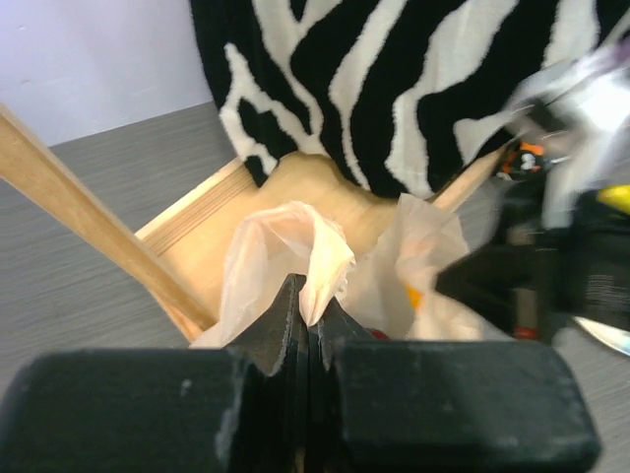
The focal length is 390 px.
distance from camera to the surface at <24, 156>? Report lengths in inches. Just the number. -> 5.7
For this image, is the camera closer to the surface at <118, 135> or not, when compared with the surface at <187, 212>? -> No.
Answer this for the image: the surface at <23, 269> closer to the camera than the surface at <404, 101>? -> No.
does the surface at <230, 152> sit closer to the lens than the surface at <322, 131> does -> No.
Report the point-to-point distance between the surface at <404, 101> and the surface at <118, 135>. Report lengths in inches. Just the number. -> 17.2
